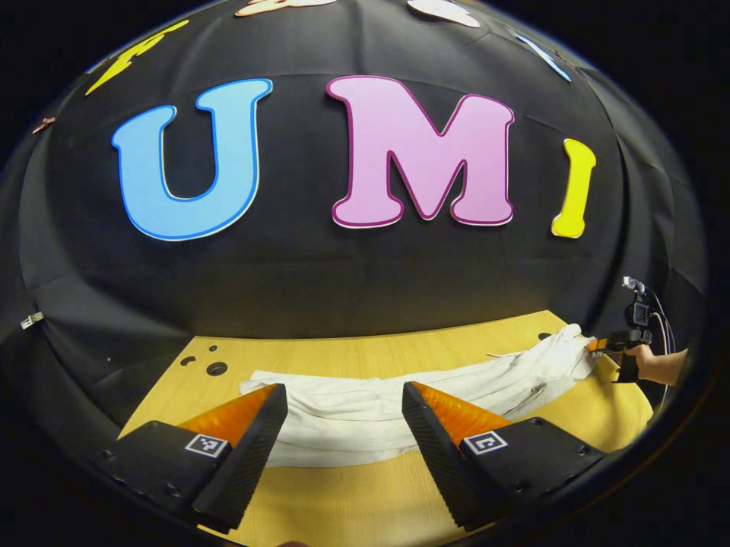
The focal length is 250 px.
**Question:** Distance of the spot at pixel (174, 138) from the lens? Measure in metres.
**Answer:** 0.254 metres

**Question:** Tell which is farther away: the spot at pixel (395, 279) or the spot at pixel (366, 154).
**Answer:** The spot at pixel (395, 279)

**Question:** Compare the spot at pixel (322, 452) with the spot at pixel (440, 140): which one is closer to the camera?
**Answer:** The spot at pixel (322, 452)

**Question:** Estimate the distance between the camera and the spot at pixel (296, 260). Measure in metres.
**Answer:** 0.424 metres

**Question:** what is distance of the spot at pixel (210, 208) to the camera
Measure in metres.
**Answer:** 0.335 metres

